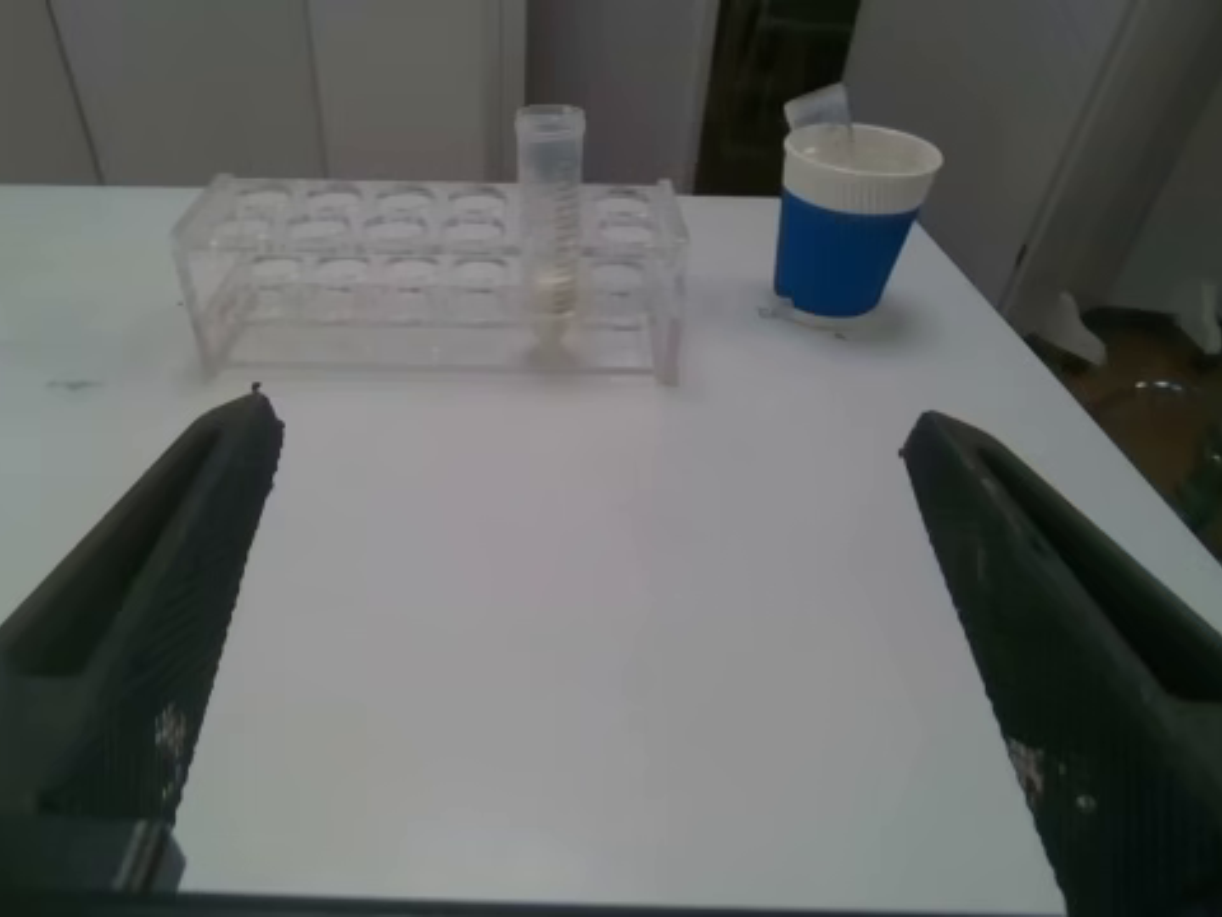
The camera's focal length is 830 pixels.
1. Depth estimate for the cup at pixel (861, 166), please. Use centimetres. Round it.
I'd say 43 centimetres.
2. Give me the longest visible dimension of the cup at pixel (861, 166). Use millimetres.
I'd guess 101 millimetres.
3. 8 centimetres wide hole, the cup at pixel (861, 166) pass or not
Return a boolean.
True
